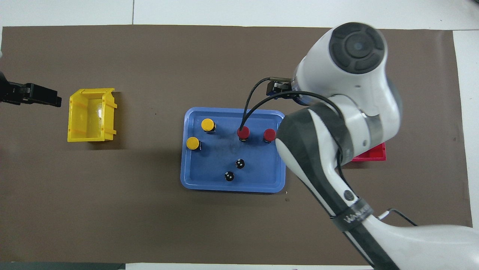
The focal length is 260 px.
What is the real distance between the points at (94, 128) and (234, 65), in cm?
51.4
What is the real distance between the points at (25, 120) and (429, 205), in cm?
137.4
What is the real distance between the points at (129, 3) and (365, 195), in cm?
104.6
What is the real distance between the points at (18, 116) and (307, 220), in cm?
103.2
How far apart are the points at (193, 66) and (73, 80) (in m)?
0.412
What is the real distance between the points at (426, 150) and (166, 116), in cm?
87.4
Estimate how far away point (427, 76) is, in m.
0.880
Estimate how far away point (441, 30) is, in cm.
89.5
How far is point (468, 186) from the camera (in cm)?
84.1
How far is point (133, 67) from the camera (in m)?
0.881
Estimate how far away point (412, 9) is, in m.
0.913
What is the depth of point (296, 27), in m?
0.898
